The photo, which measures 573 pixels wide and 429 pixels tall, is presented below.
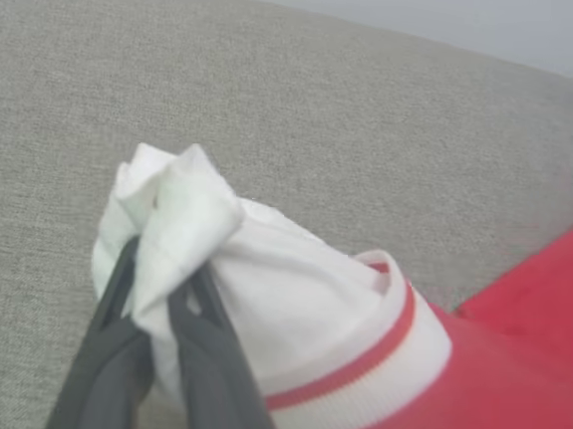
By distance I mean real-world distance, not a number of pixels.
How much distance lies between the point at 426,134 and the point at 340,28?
0.496 feet

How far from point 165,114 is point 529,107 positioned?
0.982ft

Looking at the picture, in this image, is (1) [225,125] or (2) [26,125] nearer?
(2) [26,125]

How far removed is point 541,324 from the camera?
0.262 m

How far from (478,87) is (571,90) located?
0.401 ft

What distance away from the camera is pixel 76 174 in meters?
0.214

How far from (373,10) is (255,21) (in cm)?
29.5

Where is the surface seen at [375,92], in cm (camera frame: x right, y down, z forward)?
(5.9, -8.5, 35.5)

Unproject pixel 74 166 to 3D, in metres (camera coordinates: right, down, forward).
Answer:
(-0.099, -0.023, 0.217)

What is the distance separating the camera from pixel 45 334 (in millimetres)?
165

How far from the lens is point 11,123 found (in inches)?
8.66

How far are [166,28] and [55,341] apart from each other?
9.53 inches

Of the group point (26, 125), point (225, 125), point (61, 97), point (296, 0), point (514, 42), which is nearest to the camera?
point (26, 125)

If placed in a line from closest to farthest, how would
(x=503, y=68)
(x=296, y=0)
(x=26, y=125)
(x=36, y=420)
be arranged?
(x=36, y=420) → (x=26, y=125) → (x=503, y=68) → (x=296, y=0)

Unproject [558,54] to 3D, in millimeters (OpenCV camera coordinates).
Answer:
(355, -213, 720)

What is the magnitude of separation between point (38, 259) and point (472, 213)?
23.0cm

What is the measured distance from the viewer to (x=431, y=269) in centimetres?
25.4

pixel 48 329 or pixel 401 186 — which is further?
pixel 401 186

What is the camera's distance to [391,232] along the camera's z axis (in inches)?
10.28

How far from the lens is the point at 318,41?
1.285 feet

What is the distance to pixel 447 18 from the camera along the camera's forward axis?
659 millimetres

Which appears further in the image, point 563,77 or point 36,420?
point 563,77

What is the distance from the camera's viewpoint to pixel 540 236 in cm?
30.3
